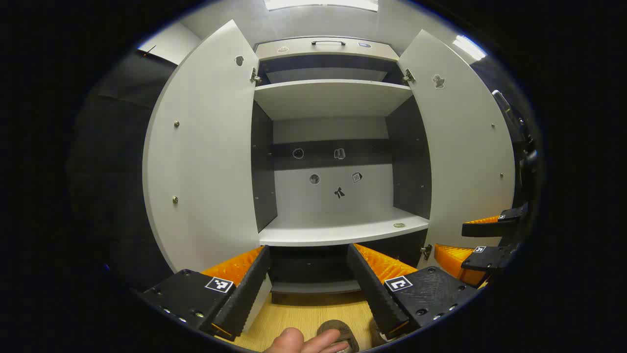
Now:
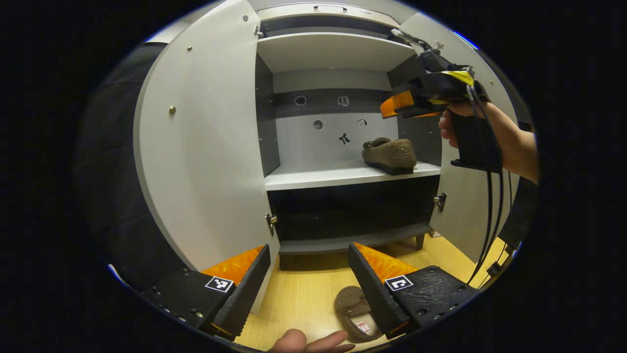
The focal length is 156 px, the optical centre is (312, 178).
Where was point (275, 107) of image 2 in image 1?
[274, 159]
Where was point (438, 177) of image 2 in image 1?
[425, 231]
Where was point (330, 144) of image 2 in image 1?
[325, 199]
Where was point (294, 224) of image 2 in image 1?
[286, 270]
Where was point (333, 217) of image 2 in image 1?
[324, 267]
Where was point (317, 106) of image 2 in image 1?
[314, 159]
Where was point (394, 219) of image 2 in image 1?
hidden
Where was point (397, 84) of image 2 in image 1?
[394, 130]
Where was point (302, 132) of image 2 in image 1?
[299, 186]
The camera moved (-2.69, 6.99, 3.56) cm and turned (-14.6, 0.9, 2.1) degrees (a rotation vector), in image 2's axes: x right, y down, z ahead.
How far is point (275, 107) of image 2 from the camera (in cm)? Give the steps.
Match in image 1: (274, 159)
Lens distortion: too large to triangulate
Depth ≈ 52.1 cm
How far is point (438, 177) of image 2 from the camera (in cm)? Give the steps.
Match in image 1: (425, 231)
Lens distortion: too large to triangulate
Depth ≈ 32.9 cm
